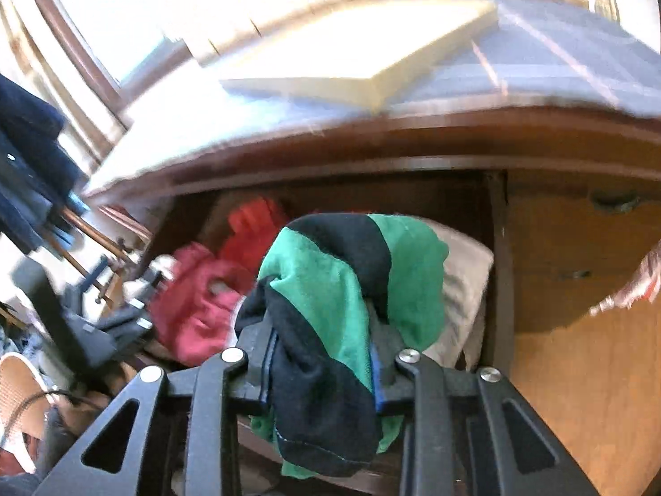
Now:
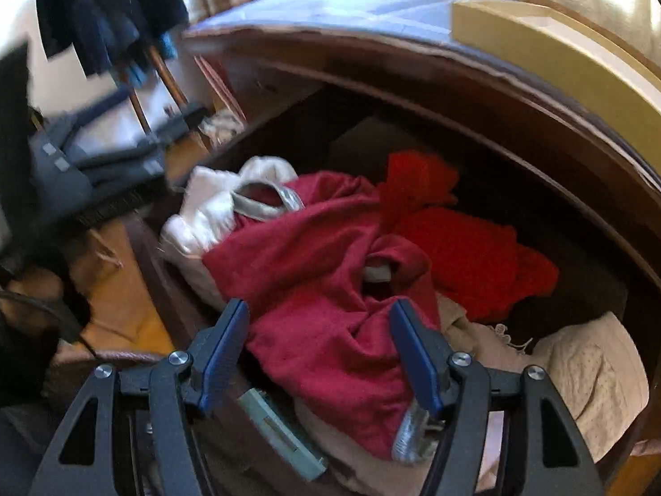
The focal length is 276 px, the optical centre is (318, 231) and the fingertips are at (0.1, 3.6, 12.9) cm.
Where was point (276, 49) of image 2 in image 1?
[141, 187]
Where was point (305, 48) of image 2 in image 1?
[153, 180]
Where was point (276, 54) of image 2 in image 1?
[142, 190]
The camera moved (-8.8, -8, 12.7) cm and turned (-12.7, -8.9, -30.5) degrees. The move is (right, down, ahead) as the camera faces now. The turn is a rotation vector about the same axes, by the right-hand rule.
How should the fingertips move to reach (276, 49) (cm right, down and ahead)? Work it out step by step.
In image 1: (141, 187)
Lens distortion: too large to triangulate
Depth ≈ 23.0 cm
Right of the camera ≈ -4.2 cm
Down from the camera ≈ -18.2 cm
From the fingertips = (right, down, depth) - fingertips = (-4.2, -18.2, 23.0) - (0.1, 3.6, 12.9) = (-4.3, -21.8, 10.1) cm
Between the fingers? no
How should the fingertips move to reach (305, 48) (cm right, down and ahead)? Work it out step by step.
In image 1: (153, 180)
Lens distortion: too large to triangulate
Depth ≈ 19.9 cm
Right of the camera ≈ -1.2 cm
Down from the camera ≈ -15.8 cm
From the fingertips = (right, down, depth) - fingertips = (-1.2, -15.8, 19.9) - (0.1, 3.6, 12.9) = (-1.3, -19.4, 7.0) cm
Between the fingers? no
